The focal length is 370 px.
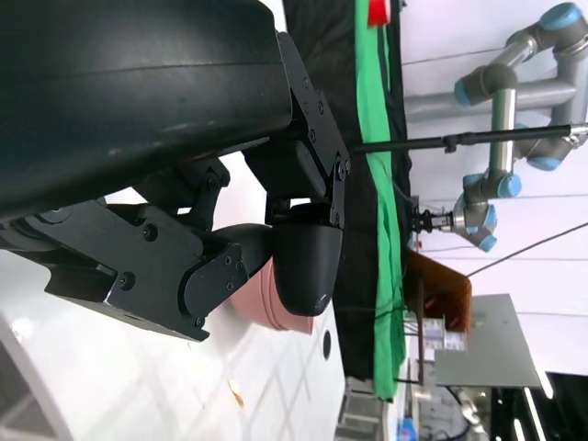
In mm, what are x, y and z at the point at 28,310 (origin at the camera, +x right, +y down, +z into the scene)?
(-148, 50, 198)

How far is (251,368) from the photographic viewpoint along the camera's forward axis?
44.4cm

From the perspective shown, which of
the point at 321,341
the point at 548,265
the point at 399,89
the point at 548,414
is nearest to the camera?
the point at 321,341

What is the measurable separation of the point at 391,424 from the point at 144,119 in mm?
1498

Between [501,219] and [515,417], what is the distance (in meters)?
3.240

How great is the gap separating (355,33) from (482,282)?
1915 millimetres

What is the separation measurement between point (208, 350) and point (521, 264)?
2.221 metres

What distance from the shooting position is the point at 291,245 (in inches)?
5.28

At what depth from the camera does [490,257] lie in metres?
2.120

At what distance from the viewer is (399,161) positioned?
125.4cm

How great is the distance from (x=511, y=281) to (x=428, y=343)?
135.3 cm

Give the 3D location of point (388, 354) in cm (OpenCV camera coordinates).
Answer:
(26.6, 39.8, 107.9)

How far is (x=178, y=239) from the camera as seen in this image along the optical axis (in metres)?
0.097

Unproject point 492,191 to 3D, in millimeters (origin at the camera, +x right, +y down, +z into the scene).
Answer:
(656, -98, 1224)

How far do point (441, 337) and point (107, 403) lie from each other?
3.389ft

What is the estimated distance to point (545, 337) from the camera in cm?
221.9

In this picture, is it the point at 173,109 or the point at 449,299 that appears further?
the point at 449,299

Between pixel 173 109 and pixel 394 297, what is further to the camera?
pixel 394 297

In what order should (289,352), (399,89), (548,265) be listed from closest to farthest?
(289,352) < (399,89) < (548,265)

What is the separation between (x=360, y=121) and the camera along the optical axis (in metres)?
0.882

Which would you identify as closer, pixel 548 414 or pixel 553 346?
pixel 553 346

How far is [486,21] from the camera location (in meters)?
1.779

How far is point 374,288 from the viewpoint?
0.998m
